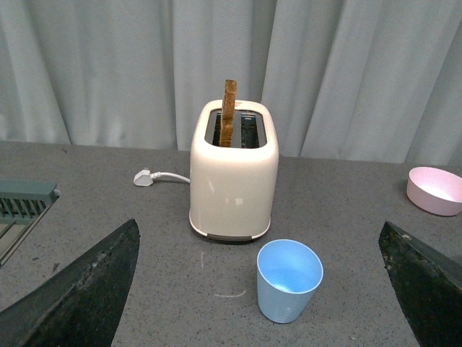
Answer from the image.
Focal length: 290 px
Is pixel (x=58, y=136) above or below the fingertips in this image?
Pixel (x=58, y=136) appears above the fingertips in the image.
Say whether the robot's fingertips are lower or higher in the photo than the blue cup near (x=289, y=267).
In the photo, the robot's fingertips appear higher than the blue cup near (x=289, y=267).
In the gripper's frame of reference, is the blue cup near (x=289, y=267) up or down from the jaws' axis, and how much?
You'd move 0.234 meters down.
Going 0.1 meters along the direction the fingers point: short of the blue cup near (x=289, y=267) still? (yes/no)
yes
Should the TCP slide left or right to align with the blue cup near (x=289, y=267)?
Going by the photo, right.
